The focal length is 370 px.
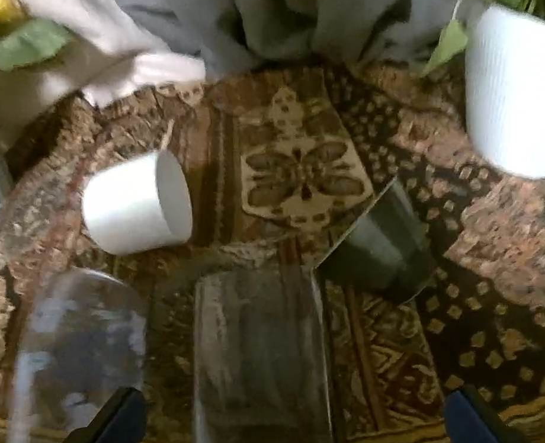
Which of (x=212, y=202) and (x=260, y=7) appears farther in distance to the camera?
(x=260, y=7)

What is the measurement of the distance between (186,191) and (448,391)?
231 mm

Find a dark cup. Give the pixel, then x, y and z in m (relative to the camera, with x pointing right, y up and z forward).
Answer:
(381, 248), at (0.055, -0.013, 0.180)

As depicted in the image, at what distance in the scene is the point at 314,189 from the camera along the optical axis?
0.288 m

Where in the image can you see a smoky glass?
[260, 369]

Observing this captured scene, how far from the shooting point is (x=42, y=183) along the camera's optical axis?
37.2 centimetres

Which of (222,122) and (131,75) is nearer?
(222,122)

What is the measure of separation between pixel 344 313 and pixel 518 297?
119mm

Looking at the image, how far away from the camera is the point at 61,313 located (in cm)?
14.9

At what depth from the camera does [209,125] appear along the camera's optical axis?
386 millimetres

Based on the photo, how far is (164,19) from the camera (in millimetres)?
397

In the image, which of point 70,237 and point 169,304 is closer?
point 169,304

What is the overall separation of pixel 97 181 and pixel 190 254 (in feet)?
0.282

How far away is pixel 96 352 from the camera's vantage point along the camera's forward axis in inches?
5.72

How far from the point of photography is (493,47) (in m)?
0.217

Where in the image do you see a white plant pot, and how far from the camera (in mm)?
(535, 91), 211 mm

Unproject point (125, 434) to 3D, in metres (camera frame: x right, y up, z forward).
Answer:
(-0.044, -0.059, 0.086)

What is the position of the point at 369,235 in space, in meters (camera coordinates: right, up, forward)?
(0.048, -0.006, 0.176)

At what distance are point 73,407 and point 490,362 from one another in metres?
0.217

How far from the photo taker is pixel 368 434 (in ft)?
0.507
